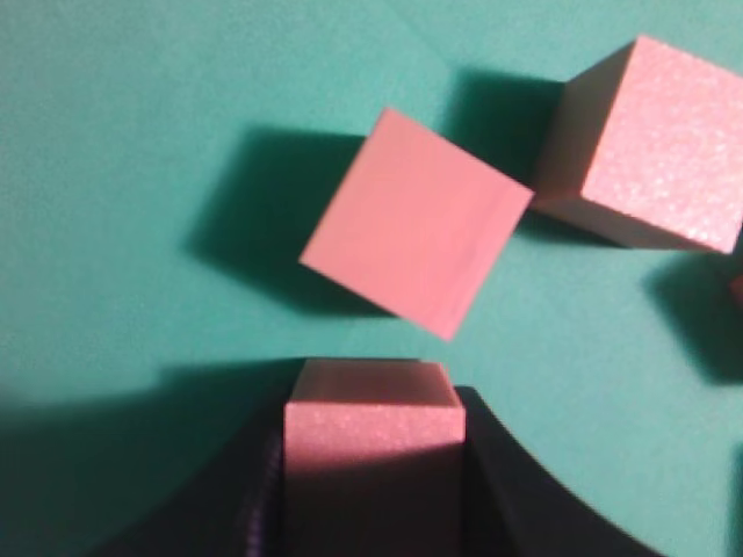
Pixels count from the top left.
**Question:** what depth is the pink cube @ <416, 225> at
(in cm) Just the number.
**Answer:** 10

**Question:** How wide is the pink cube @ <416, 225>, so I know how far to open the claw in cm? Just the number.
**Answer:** 3

